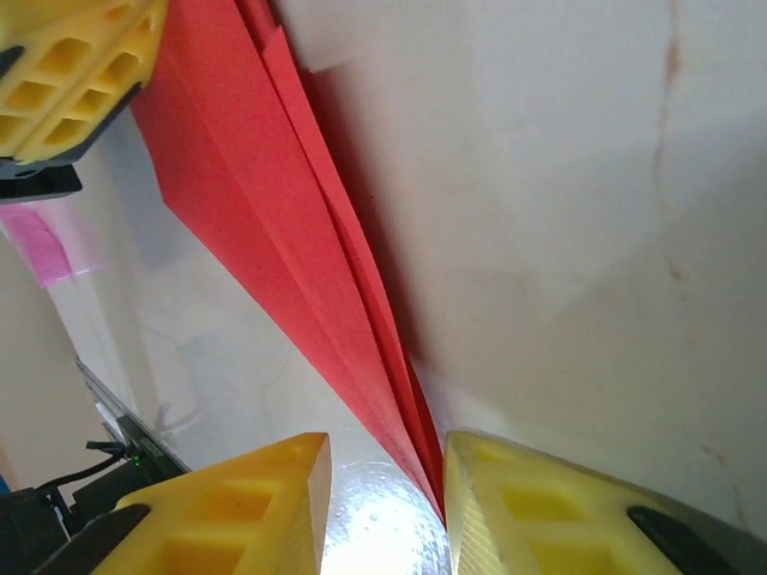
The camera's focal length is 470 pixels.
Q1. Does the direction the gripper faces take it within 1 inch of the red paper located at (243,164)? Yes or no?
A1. no

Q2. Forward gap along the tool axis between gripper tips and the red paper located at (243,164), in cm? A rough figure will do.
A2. about 4 centimetres

